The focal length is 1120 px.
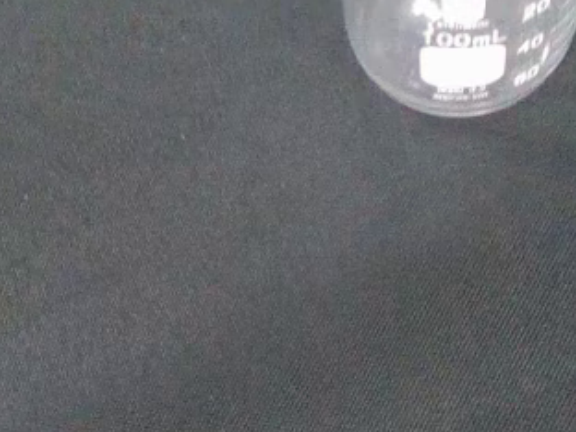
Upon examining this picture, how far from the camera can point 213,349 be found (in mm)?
232

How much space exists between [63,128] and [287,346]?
7.4cm

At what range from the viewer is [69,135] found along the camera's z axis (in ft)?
0.841

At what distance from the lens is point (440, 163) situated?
0.803 feet

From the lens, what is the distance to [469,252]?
23.6cm

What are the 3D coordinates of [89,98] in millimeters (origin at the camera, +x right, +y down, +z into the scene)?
(-46, -27, 260)

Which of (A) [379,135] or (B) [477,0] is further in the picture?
(A) [379,135]

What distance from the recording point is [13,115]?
26.0 centimetres

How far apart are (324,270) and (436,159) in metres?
0.035

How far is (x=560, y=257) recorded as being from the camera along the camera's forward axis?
23.4 centimetres

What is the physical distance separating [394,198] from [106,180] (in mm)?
64

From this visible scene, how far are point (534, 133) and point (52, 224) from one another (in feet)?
0.349

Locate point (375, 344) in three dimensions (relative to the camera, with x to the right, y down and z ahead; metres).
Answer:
(0.018, 0.026, 0.230)

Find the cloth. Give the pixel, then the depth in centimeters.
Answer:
(93, 366), 23.3 centimeters

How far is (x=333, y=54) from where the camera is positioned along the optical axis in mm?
259

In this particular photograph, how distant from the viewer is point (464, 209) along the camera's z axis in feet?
0.787

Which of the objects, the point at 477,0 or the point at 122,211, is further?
the point at 122,211
